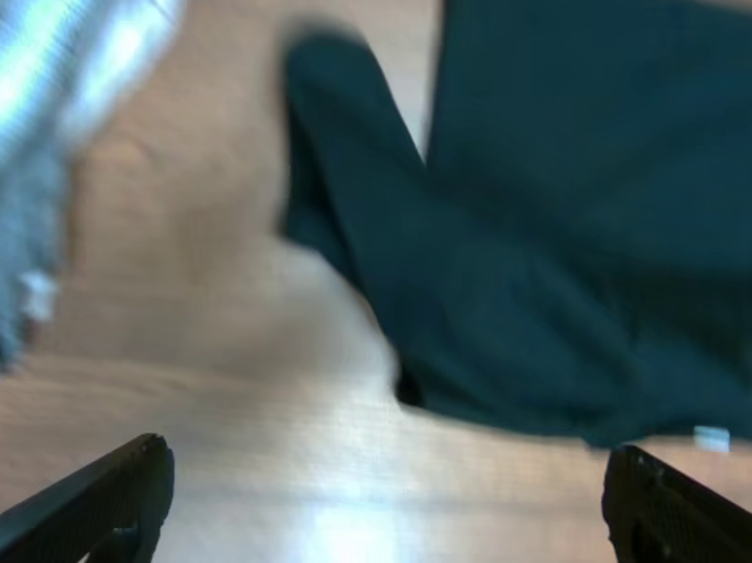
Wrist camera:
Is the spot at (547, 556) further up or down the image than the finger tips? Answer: Down.
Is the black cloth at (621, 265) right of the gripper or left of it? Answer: Right.
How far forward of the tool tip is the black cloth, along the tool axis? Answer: 24 cm.
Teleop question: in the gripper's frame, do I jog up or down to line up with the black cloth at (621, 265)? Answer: Down.
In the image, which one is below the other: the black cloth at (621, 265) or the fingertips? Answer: The fingertips.
